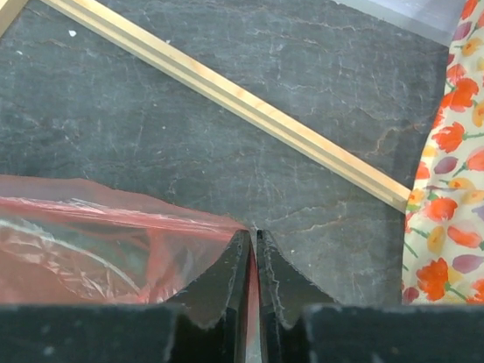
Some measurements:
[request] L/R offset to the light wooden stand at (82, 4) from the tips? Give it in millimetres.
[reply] left 165 mm
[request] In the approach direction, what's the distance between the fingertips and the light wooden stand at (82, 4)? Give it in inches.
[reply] 11.3 in
